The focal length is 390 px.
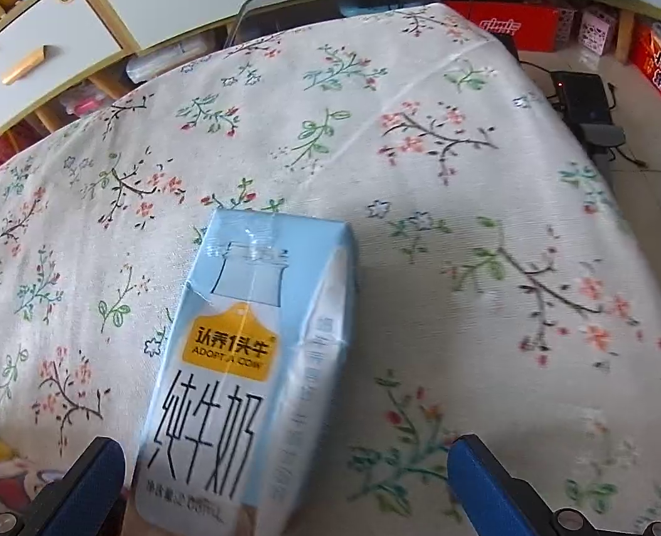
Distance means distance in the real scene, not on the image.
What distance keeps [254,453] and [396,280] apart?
0.081 meters

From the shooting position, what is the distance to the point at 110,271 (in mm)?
172

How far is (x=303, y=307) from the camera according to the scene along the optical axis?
0.113 m

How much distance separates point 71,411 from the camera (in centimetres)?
14.2

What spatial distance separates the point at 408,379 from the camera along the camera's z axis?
12.7 centimetres

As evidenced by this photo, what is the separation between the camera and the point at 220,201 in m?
0.176

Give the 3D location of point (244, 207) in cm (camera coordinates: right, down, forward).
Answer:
(-3.8, -2.8, 17.2)

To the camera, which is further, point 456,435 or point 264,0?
point 264,0

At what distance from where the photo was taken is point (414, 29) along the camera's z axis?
21.4 cm

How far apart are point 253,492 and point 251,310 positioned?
5.3 centimetres

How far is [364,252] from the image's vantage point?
15.1 centimetres

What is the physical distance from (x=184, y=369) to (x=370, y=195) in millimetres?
103

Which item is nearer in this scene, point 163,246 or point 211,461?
point 211,461

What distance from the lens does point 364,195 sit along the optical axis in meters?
0.163

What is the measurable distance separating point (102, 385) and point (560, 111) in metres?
0.623

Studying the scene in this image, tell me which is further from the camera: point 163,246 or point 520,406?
point 163,246

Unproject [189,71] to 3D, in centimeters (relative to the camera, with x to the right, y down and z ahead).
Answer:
(-9.3, -14.2, 23.5)

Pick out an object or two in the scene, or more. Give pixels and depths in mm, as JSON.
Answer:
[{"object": "light blue milk carton", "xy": [249, 384], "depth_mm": 103}]
